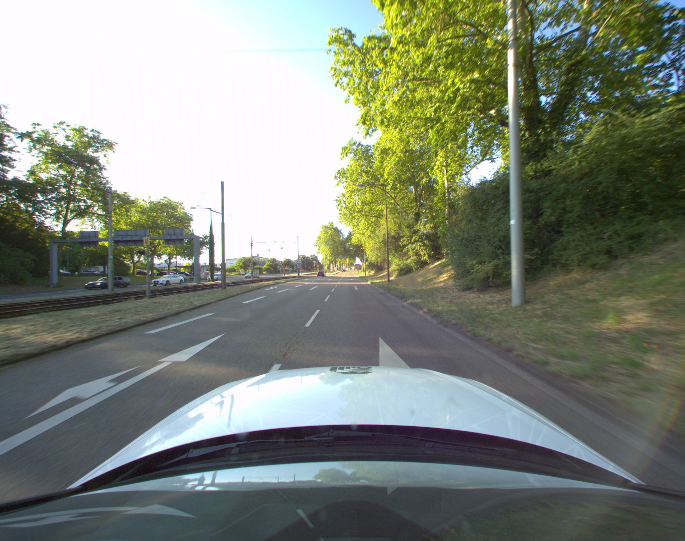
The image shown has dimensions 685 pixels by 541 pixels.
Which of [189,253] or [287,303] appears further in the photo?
[189,253]

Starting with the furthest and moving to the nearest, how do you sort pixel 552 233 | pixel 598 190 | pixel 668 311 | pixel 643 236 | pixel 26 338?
pixel 552 233, pixel 598 190, pixel 643 236, pixel 26 338, pixel 668 311

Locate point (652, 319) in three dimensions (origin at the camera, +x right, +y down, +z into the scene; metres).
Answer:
(5.31, 0.87, 4.47)

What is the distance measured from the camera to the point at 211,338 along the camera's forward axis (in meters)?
6.16

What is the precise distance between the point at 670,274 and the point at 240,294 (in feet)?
59.9

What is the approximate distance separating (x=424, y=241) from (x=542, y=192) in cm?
1861

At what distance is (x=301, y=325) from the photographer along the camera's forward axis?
744cm

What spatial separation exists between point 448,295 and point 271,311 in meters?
7.83

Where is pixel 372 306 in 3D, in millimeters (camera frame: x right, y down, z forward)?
(1052, 1573, 10860)

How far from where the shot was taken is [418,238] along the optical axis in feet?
88.6

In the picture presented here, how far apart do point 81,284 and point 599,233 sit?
175 ft

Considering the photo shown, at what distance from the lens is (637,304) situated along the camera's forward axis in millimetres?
5115

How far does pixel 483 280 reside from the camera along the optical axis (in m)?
11.3

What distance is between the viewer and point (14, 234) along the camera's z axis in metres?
31.1

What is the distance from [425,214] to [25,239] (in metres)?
47.4

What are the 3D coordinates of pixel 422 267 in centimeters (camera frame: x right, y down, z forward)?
(808, -16, 2748)

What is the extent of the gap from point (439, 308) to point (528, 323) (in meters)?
3.22

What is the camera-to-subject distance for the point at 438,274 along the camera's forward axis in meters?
19.5

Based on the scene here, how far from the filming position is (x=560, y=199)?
903 cm

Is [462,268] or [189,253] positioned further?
[189,253]

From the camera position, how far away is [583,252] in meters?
8.07

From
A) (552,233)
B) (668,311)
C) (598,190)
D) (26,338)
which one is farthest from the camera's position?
(552,233)
